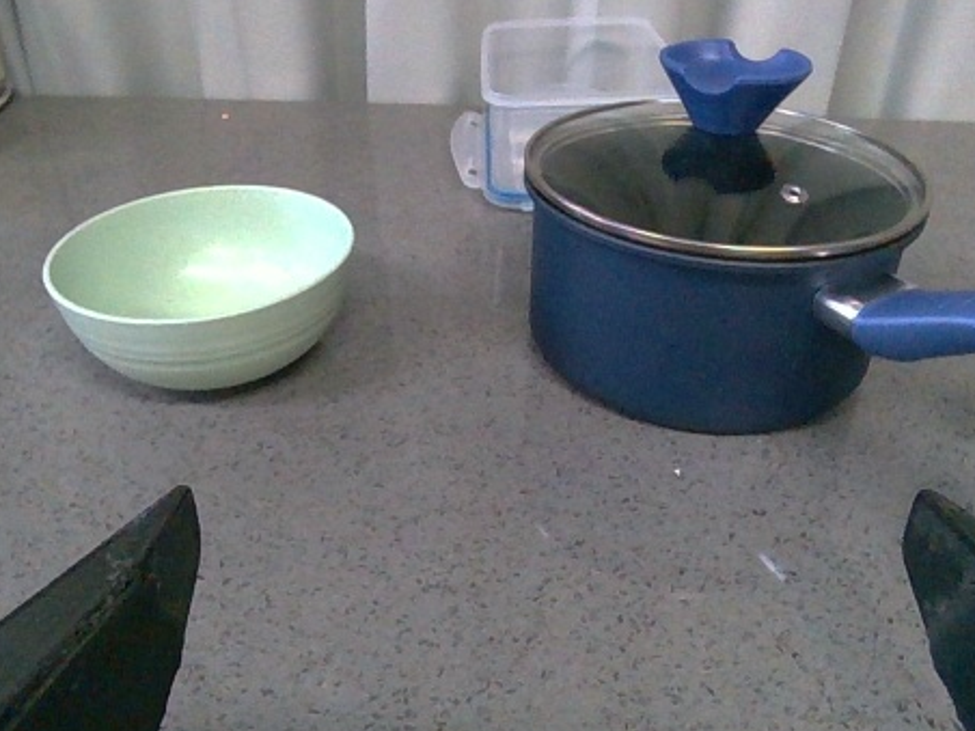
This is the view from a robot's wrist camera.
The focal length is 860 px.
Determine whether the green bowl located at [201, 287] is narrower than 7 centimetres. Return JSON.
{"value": false}
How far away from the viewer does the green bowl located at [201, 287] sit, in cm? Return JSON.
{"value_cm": 42.9}
